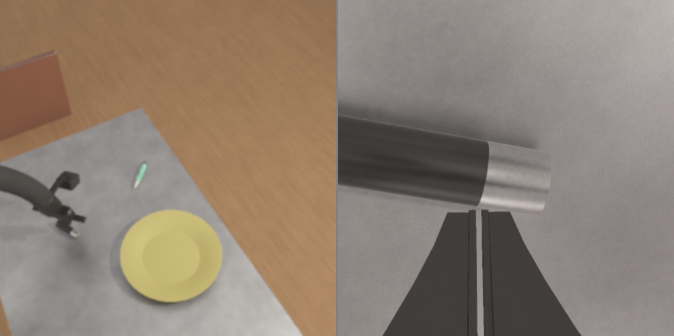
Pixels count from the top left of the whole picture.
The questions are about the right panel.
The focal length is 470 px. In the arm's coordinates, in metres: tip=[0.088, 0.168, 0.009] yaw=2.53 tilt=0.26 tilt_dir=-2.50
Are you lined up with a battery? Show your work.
Battery: pixel (420, 163)
Going straight down, the gripper lands at: (469, 177)
Gap right in the picture: about -0.013 m
Gap up in the picture: about 0.004 m
Picture right, in the arm's axes = (cos(yaw), sin(yaw)) = (cos(2.53), sin(2.53)) = (-0.819, 0.574)
Picture up, in the arm's axes = (-sin(yaw), cos(yaw)) = (-0.574, -0.819)
Move = gap right * picture right + gap up * picture up = -0.013 * (-0.819, 0.574) + 0.004 * (-0.574, -0.819) = (0.008, -0.011) m
New position = tip + move = (0.088, 0.168) + (0.008, -0.011) = (0.096, 0.157) m
Distance to move = sqrt(0.008^2 + (-0.011)^2) = 0.014 m
Lined up (within 0.02 m)? 0.014 < 0.02, so yes
